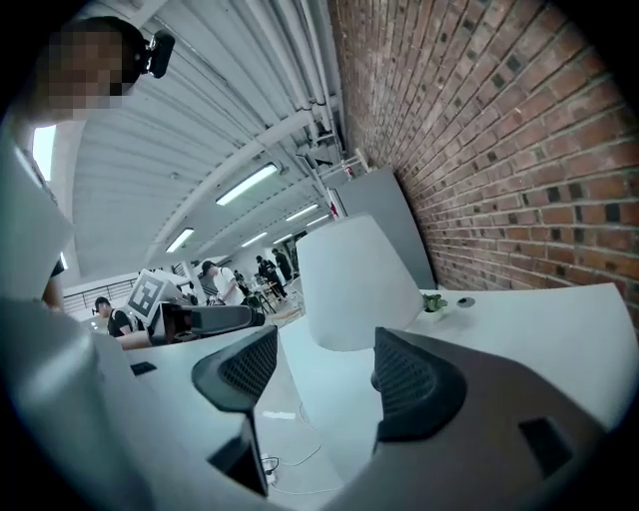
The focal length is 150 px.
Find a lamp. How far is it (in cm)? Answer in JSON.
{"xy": [354, 284], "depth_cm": 18.8}
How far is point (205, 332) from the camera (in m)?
0.144
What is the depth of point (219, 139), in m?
1.508
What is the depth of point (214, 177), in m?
1.987
